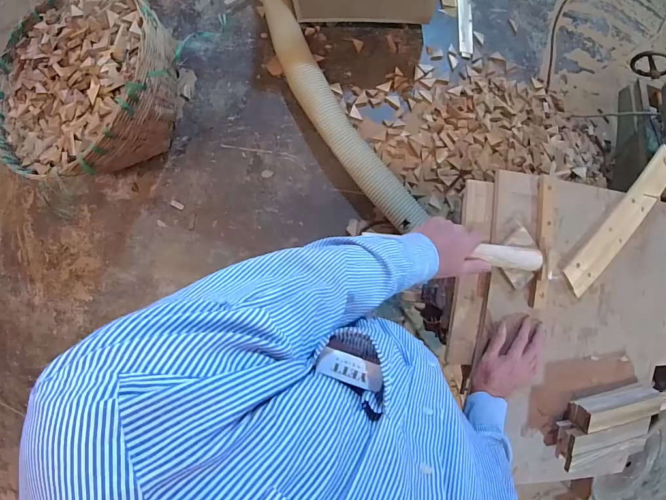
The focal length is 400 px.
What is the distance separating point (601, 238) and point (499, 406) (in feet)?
1.243

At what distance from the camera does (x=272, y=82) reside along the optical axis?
155.5cm

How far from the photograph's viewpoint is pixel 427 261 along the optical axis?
0.598 meters

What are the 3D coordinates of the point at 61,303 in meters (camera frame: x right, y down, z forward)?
(-1.254, 0.265, 1.561)

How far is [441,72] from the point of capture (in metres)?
1.523

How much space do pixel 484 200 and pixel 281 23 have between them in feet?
3.900

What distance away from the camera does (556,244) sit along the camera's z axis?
685 mm

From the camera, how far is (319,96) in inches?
58.86

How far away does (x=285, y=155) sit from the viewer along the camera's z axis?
60.83 inches

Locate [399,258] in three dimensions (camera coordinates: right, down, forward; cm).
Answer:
(9.0, 1.1, 53.8)

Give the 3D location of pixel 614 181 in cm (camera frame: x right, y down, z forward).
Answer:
(109.5, -24.4, 125.3)

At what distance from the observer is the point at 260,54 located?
157.2cm

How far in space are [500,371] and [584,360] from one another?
23.2 cm

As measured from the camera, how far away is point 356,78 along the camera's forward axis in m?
1.518

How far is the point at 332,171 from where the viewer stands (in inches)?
60.49

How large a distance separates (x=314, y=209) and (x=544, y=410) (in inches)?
43.17
